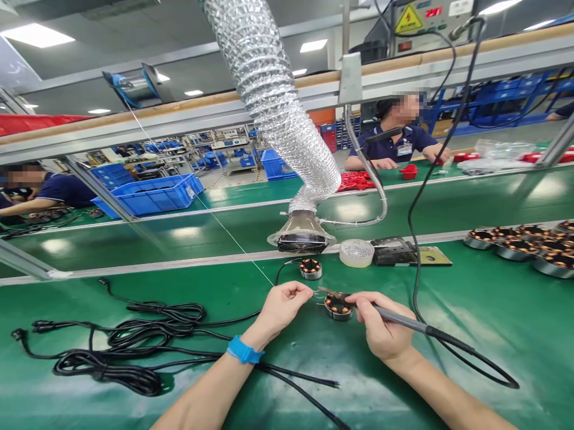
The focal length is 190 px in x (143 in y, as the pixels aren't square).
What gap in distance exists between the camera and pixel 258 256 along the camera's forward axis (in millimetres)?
601

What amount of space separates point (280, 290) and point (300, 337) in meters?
0.123

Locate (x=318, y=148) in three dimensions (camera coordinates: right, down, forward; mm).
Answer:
(54, -154, 328)

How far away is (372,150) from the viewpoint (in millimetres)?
1260

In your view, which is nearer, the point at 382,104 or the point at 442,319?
the point at 442,319

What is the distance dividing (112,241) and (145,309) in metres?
1.025

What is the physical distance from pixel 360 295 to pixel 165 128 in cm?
49.3

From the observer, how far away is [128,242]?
3.634ft

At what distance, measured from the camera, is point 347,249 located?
545 millimetres

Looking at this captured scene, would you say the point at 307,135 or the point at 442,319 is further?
the point at 442,319

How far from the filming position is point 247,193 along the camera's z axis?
1156 millimetres

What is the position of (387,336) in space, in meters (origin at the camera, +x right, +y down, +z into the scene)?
(0.122, 0.197, 0.237)

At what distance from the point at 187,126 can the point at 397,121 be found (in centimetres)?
130.6

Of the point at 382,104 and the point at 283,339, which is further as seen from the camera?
the point at 382,104

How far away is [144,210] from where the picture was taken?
102.7 centimetres

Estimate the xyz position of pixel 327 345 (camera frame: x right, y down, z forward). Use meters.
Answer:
(0.070, 0.306, 0.336)

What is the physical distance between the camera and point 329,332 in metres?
0.359

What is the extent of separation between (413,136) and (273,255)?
1.360 metres

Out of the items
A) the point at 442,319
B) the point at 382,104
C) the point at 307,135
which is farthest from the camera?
the point at 382,104

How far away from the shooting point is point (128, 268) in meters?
0.628

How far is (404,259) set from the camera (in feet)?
1.643

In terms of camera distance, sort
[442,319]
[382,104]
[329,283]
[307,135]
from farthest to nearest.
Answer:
[382,104] → [329,283] → [442,319] → [307,135]

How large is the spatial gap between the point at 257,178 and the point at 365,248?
3339mm
